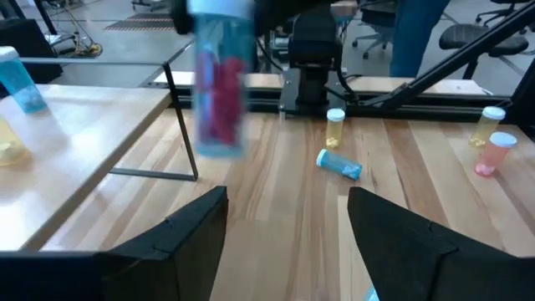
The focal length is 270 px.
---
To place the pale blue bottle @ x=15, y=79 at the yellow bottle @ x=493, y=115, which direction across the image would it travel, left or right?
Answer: right
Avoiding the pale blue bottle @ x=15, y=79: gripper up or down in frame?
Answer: down
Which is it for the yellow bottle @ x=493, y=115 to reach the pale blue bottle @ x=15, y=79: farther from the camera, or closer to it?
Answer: closer
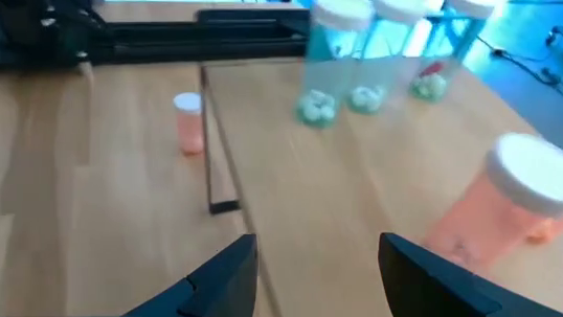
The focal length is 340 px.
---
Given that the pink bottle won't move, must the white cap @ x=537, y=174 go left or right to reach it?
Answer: left
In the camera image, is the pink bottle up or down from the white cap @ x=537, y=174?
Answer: up
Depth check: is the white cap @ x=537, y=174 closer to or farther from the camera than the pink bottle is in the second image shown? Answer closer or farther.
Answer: closer
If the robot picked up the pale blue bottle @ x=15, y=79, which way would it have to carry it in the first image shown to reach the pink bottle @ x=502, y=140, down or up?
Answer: down
